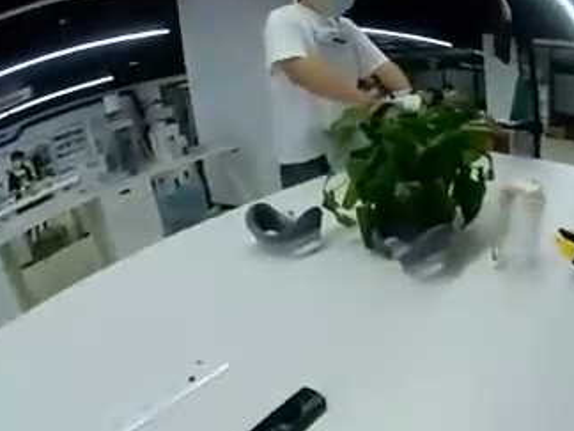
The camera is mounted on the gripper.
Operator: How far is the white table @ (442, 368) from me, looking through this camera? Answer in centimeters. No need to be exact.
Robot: 38 centimeters.
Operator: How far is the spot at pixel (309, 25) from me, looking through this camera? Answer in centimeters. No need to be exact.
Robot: 124 centimeters.
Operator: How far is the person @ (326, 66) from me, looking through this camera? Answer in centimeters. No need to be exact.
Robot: 123 centimeters.
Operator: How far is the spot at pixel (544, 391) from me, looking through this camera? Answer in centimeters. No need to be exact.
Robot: 30 centimeters.
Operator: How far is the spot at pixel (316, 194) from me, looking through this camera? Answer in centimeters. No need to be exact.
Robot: 112 centimeters.
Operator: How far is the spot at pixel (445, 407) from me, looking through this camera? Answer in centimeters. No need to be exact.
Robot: 32 centimeters.
